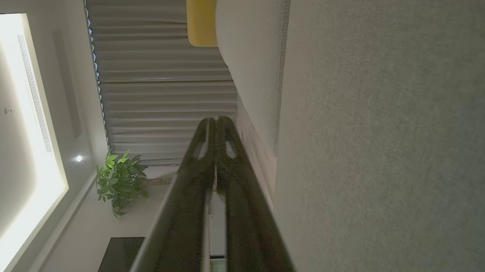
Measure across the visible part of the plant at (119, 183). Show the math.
True size ≈ 60.5 cm
Edge pixels: (96, 186), (143, 182)
Size in pixels = √((143 − 96)² + (186 − 182)²) = 47 px
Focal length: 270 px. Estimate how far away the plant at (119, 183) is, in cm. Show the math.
Depth = focal length × true size / size in pixels = 270 × 60.5 / 47 = 347.6 cm
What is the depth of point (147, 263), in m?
0.056
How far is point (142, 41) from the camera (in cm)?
362.6
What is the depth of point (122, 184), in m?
3.379
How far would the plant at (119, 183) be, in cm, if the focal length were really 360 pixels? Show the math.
Depth = focal length × true size / size in pixels = 360 × 60.5 / 47 = 463.4 cm
